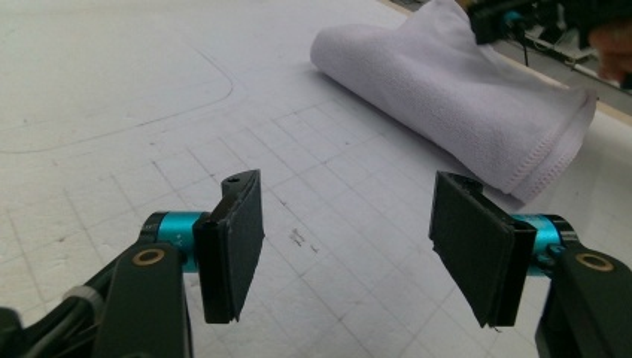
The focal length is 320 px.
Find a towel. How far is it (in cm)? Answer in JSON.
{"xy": [510, 121], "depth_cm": 19.0}
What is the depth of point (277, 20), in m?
0.343
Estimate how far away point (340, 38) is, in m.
0.239
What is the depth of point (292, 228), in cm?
15.6
